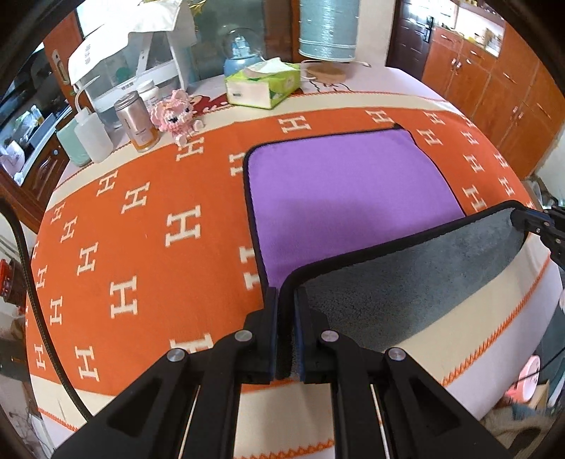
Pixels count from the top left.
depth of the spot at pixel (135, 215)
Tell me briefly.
The camera is 251 millimetres from the spot at pixel (135, 215).
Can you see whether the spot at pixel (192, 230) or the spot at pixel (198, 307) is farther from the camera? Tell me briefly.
Looks like the spot at pixel (192, 230).
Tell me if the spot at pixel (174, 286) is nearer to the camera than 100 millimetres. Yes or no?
no
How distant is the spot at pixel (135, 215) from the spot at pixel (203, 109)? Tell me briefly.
approx 271 millimetres
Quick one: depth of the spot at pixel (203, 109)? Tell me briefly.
Roughly 375 millimetres from the viewpoint.
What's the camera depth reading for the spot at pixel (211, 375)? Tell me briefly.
Its depth is about 56 millimetres.
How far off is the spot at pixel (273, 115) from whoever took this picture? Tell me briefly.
About 338 millimetres from the camera.
